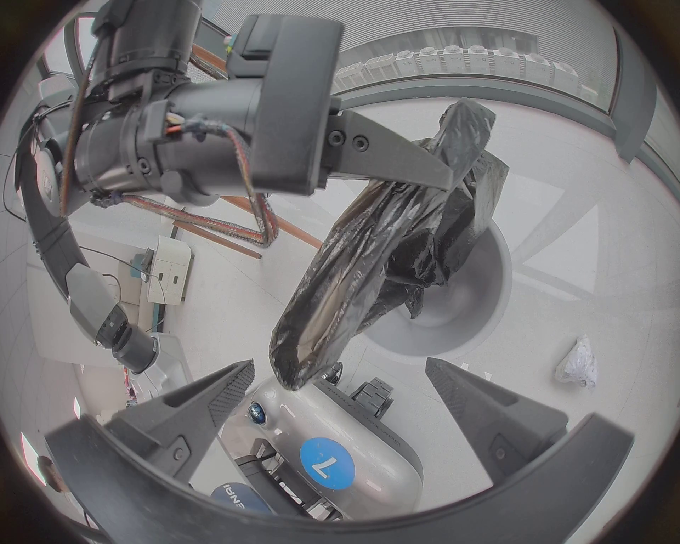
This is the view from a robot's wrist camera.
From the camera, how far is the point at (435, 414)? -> ~34.0 cm
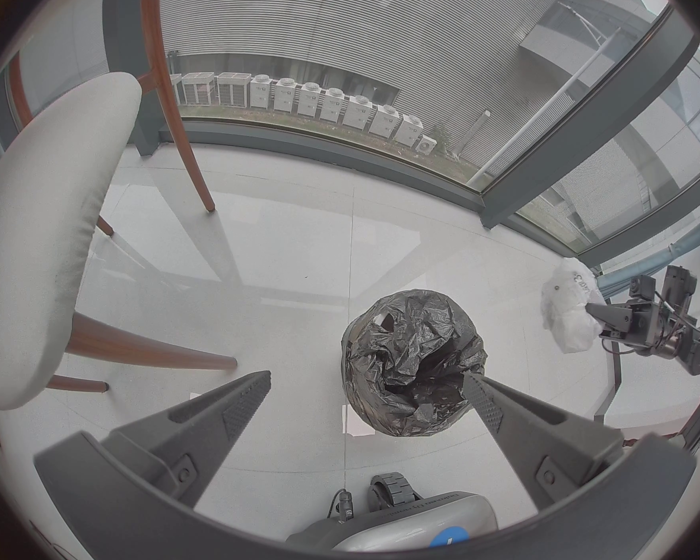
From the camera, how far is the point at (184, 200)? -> ~48.0 cm
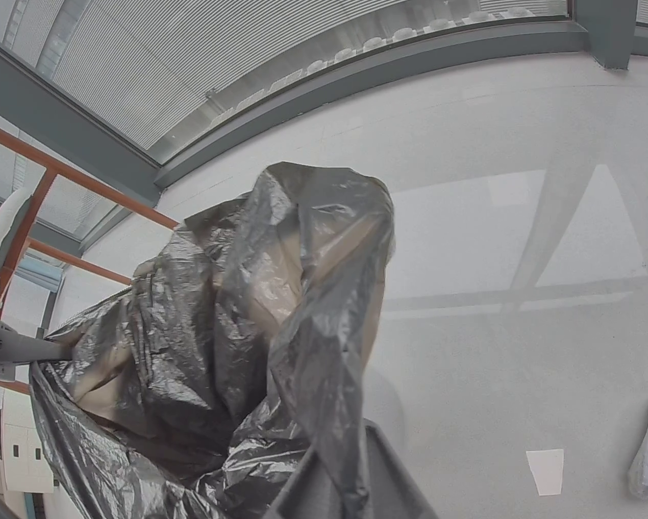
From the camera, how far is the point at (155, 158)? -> ~96.2 cm
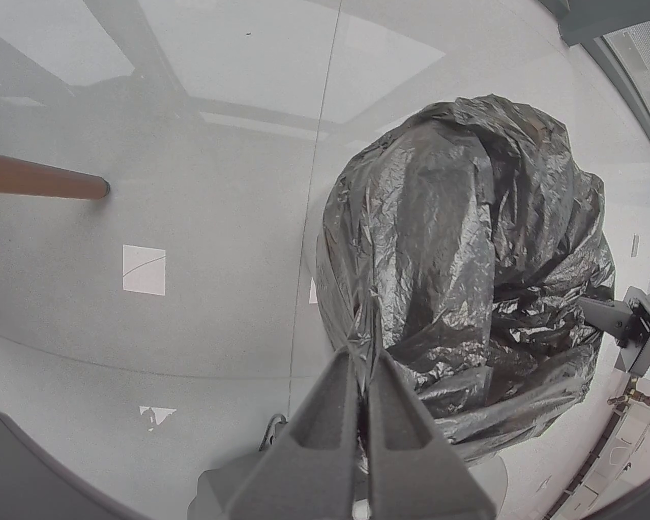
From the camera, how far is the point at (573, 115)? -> ~45.4 cm
